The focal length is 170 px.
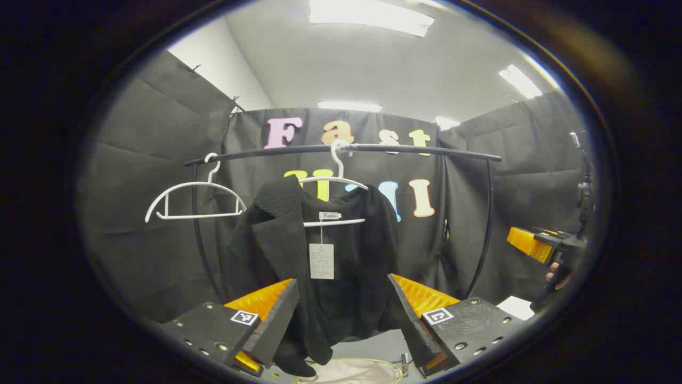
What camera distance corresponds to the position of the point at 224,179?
101.1cm

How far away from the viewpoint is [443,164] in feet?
3.305

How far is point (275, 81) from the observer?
2.111m

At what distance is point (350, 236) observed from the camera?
37.6cm

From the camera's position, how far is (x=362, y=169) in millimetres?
1133

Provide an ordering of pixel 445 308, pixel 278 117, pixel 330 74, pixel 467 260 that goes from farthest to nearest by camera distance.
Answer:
pixel 330 74
pixel 278 117
pixel 467 260
pixel 445 308

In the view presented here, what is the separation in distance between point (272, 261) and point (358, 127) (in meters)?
1.307

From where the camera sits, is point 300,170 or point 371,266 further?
point 300,170

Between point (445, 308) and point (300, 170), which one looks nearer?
point (445, 308)

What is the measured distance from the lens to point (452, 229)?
2.881 feet

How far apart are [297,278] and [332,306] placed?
288mm

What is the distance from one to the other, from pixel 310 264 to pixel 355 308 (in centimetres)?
21.9

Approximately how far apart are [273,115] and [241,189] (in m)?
0.745

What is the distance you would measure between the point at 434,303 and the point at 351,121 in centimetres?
141.7

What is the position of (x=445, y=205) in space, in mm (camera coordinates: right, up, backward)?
(685, -76, -962)

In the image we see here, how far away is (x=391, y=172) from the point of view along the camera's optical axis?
3.612 feet

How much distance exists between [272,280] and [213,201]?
109.6 cm

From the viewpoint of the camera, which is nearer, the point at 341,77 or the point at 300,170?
the point at 300,170

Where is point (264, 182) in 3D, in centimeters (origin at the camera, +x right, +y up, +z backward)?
(-52.4, 9.8, -108.4)

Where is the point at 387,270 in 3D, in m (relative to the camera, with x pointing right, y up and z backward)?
(0.111, -0.204, -0.356)

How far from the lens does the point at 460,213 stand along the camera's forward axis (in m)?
0.890

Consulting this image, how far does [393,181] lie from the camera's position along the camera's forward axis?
1.078 meters

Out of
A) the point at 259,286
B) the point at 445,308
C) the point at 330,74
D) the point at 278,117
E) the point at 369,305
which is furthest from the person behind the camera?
the point at 330,74
